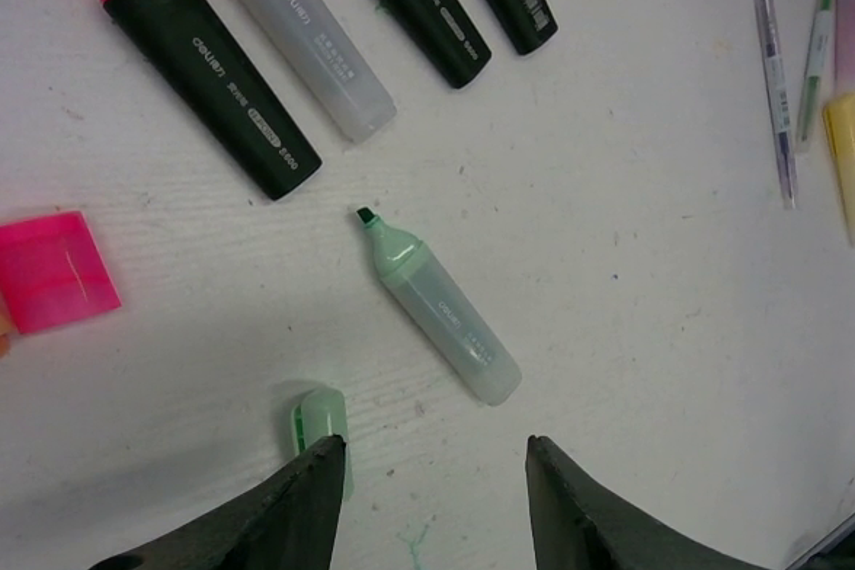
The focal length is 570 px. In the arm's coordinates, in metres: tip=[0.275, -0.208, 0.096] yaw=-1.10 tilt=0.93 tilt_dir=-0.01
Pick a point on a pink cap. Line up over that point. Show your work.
Pink cap: pixel (55, 282)
Where the gripper would land: (347, 406)
Offset right in the image ≈ -0.086 m
Offset up in the image ≈ 0.043 m
Image right, in the arm's axes = (cos(yaw), sin(yaw)) = (cos(-1.10), sin(-1.10)) = (0.454, -0.891)
Image up, in the arm's axes = (-sin(yaw), cos(yaw)) = (0.891, 0.454)
Move = offset right × image right + offset up × image up = -0.086 × (0.454, -0.891) + 0.043 × (0.891, 0.454) = (-0.001, 0.096) m
Goal = tip + move = (0.275, -0.208) + (-0.001, 0.096) = (0.274, -0.112) m
Distance to move = √((-0.001)² + 0.096²) = 0.096 m
Lined up before the move (within 0.02 m)? 0.096 ≥ 0.02, so no
